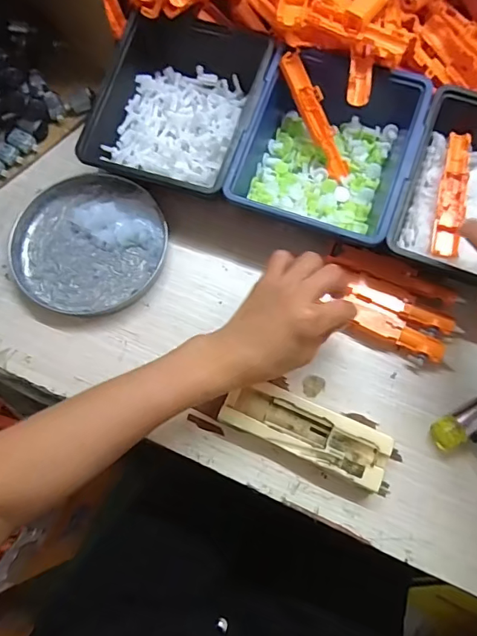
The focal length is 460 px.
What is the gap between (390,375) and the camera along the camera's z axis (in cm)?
40.8

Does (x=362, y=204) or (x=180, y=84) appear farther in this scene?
(x=180, y=84)

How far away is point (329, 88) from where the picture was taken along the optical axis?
458mm

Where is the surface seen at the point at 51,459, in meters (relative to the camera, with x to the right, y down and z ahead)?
(-0.119, 0.090, 0.292)

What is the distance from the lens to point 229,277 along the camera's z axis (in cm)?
44.0

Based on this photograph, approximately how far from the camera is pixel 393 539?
0.36 meters

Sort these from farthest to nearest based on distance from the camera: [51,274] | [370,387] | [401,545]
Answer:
[51,274]
[370,387]
[401,545]

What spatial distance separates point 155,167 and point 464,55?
11.74 inches

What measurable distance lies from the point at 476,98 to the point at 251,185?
0.21 m

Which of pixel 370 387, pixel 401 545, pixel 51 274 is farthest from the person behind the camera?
pixel 51 274

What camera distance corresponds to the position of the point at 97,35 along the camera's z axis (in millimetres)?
451

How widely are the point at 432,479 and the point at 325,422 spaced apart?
10.2 cm

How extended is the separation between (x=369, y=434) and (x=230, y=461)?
11.7cm

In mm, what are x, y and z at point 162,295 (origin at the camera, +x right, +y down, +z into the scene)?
(-72, -21, 437)

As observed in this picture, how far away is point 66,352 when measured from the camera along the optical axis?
41.9 cm

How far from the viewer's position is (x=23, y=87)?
487 millimetres

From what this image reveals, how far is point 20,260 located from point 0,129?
15.3 cm

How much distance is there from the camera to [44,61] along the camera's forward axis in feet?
1.66

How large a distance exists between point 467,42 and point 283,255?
26.1 centimetres

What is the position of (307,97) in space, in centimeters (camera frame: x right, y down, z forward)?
(6.5, -20.6, 43.3)

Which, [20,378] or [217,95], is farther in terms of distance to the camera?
[217,95]

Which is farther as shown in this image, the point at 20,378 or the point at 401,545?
the point at 20,378

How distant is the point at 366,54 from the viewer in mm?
415
